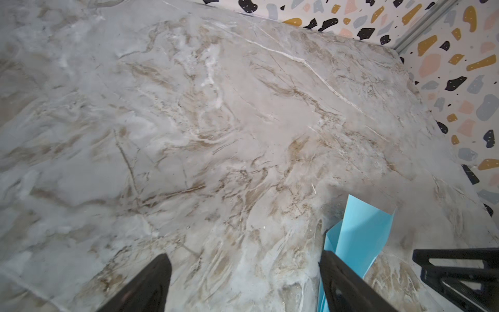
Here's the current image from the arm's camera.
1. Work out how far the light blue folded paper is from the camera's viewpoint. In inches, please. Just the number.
10.1
